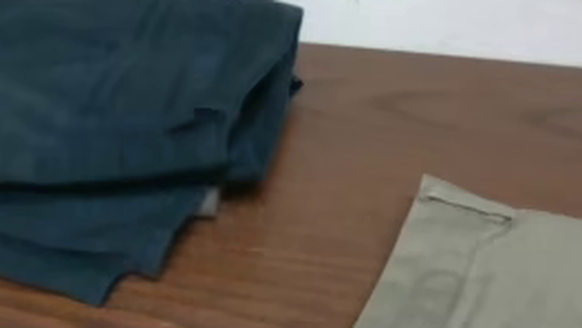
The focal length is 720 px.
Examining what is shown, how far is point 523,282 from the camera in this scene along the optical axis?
0.374 meters

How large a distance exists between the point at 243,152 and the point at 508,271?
157 mm

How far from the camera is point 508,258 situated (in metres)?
0.391

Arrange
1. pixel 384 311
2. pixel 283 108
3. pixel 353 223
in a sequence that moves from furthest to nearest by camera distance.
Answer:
pixel 283 108 > pixel 353 223 > pixel 384 311

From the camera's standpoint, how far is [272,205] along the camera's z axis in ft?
1.359

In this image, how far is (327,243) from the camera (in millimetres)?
389

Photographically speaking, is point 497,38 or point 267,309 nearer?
point 267,309

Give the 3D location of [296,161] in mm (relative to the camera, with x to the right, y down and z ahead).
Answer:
(3, -2, 455)

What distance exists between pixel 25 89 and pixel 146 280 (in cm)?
14.4

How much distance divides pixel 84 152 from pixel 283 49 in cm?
15.4

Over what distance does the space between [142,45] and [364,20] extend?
21.7 cm

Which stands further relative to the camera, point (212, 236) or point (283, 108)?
point (283, 108)

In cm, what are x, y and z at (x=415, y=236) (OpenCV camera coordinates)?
(6.9, 4.0, 40.0)

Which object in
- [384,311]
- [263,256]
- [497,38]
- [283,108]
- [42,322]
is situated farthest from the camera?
[497,38]

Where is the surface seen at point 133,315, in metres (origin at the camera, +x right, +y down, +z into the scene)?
(-0.074, 0.071, 0.333)

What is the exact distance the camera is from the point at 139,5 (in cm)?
49.4

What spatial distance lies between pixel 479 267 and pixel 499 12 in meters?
0.289

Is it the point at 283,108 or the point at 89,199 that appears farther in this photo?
the point at 283,108

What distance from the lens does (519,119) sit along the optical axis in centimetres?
52.6

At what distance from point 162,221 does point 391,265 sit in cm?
12.1

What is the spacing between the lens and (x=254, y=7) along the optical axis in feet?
1.650

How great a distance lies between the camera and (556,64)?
618mm

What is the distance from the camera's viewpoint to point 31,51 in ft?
1.458
